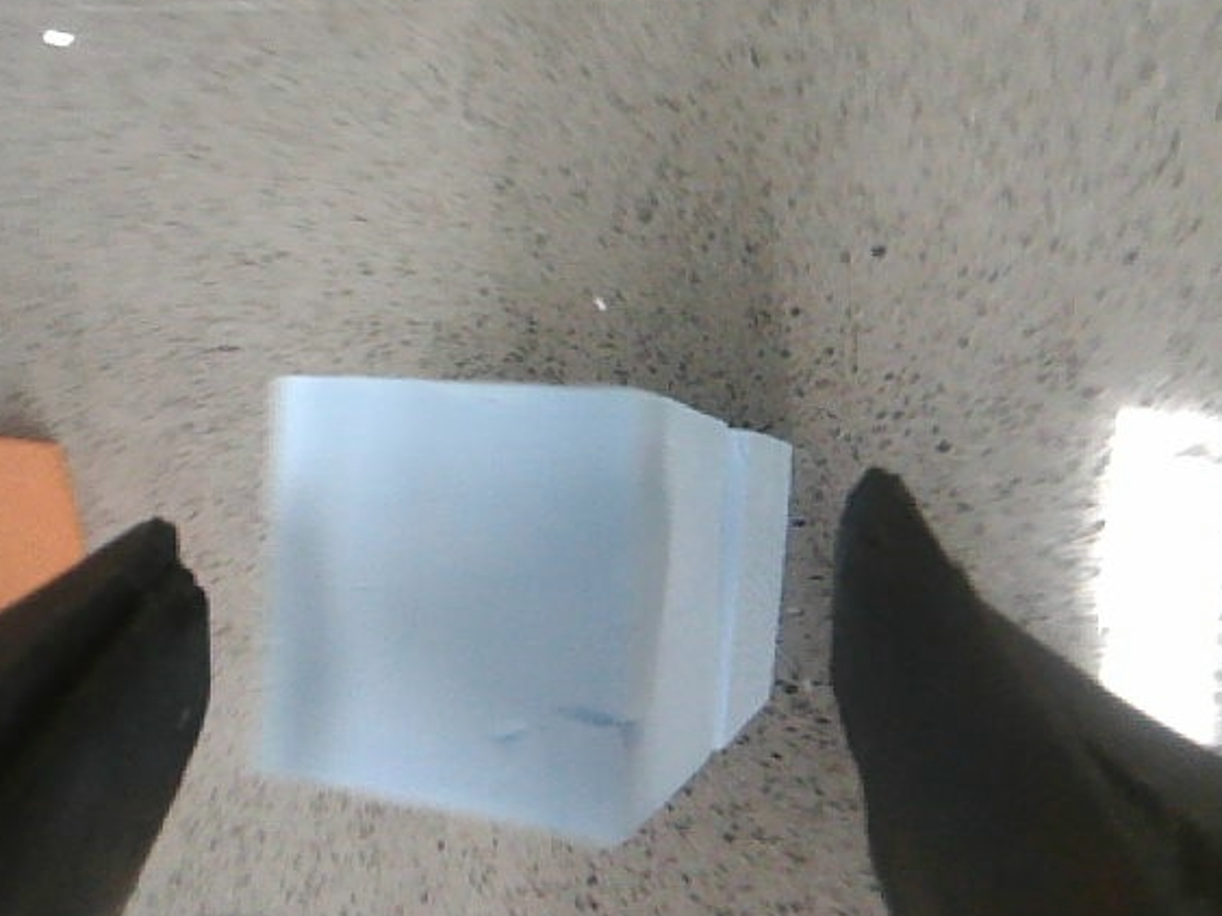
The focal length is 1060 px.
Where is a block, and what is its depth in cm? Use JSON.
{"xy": [528, 576], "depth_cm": 14.4}
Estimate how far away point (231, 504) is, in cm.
30.4
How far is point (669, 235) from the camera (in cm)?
26.8
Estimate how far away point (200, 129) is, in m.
0.322
